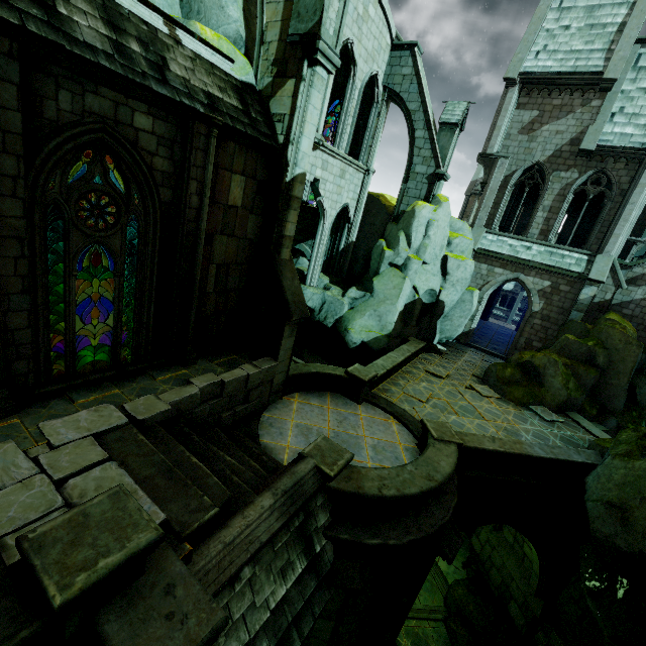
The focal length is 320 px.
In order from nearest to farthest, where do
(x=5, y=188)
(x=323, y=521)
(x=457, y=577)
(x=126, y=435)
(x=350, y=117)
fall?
1. (x=5, y=188)
2. (x=126, y=435)
3. (x=323, y=521)
4. (x=457, y=577)
5. (x=350, y=117)

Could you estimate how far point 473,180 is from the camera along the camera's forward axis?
43562mm

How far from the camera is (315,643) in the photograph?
24.4ft

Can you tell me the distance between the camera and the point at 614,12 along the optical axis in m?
17.6

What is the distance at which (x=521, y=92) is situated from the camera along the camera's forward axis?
19266mm

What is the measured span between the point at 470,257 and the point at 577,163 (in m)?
7.55

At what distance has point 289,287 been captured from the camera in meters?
9.30

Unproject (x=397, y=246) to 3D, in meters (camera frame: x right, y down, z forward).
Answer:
(3.97, -4.07, 17.27)

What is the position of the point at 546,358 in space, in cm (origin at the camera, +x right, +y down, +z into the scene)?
(1058, 170, 1528)

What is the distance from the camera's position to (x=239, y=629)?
15.4ft

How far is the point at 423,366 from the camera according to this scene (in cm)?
1653

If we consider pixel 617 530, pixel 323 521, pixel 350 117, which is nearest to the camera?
pixel 323 521

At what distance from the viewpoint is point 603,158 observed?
58.0 feet

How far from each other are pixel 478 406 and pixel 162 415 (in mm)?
12115

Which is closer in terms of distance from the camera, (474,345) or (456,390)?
(456,390)

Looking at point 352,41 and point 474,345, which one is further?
point 474,345

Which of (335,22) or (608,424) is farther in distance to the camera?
(608,424)

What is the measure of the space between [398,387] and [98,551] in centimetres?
1178

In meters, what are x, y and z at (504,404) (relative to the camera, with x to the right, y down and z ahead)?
(8.02, 3.60, 14.30)

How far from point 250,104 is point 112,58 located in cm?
361

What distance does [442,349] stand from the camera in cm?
1983

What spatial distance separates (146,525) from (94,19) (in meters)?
7.60

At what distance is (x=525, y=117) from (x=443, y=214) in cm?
862
